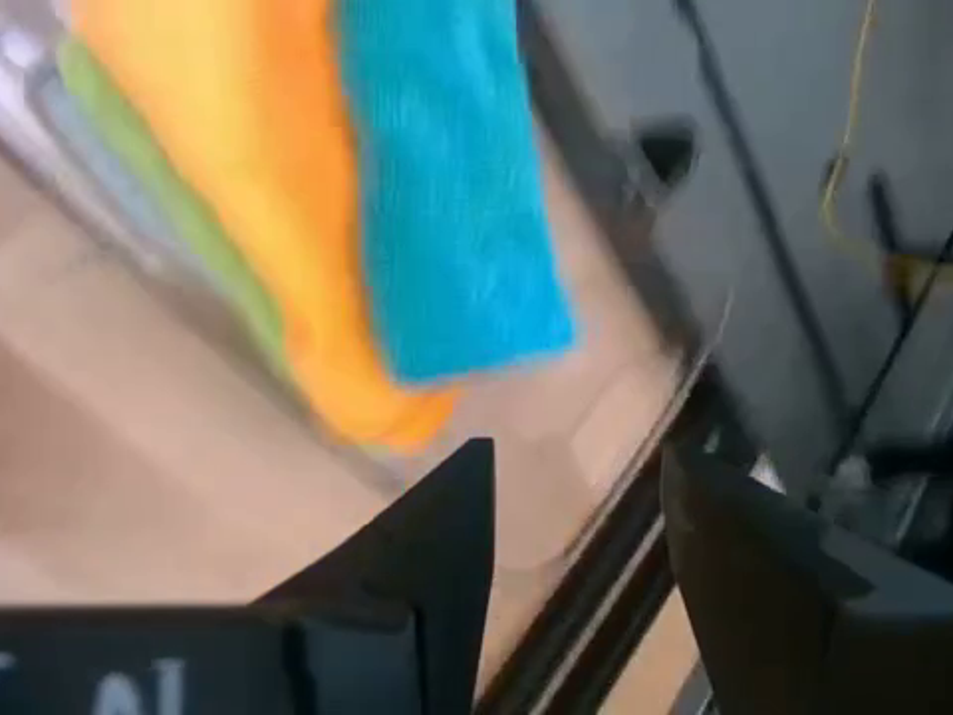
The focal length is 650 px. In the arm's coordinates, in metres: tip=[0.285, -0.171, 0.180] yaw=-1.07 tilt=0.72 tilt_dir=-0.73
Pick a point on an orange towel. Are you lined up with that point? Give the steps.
Orange towel: pixel (221, 66)
Going straight down, the gripper lands at: (332, 379)
Gap right in the picture ~ -0.024 m
Gap up in the picture ~ 0.087 m
Picture right, in the arm's axes = (cos(yaw), sin(yaw)) = (cos(-1.07), sin(-1.07)) = (0.480, -0.877)
Picture up, in the arm's axes = (-sin(yaw), cos(yaw)) = (0.877, 0.480)
Move = gap right * picture right + gap up * picture up = -0.024 * (0.480, -0.877) + 0.087 * (0.877, 0.480) = (0.065, 0.063) m
Target = tip + move = (0.285, -0.171) + (0.065, 0.063) = (0.350, -0.108) m
Distance to move = sqrt(0.065**2 + 0.063**2) = 0.091 m
Lined up (within 0.02 m)? 0.091 >= 0.02, so no
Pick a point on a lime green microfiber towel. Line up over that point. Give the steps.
Lime green microfiber towel: pixel (88, 82)
Going straight down, the gripper lands at: (332, 379)
Gap right in the picture ~ -0.048 m
Gap up in the picture ~ 0.093 m
Picture right, in the arm's axes = (cos(yaw), sin(yaw)) = (cos(-1.07), sin(-1.07)) = (0.480, -0.877)
Picture up, in the arm's axes = (-sin(yaw), cos(yaw)) = (0.877, 0.480)
Move = gap right * picture right + gap up * picture up = -0.048 * (0.480, -0.877) + 0.093 * (0.877, 0.480) = (0.059, 0.087) m
Target = tip + move = (0.285, -0.171) + (0.059, 0.087) = (0.344, -0.084) m
Distance to move = sqrt(0.059**2 + 0.087**2) = 0.105 m
Lined up already (within 0.02 m)? 0.105 >= 0.02, so no
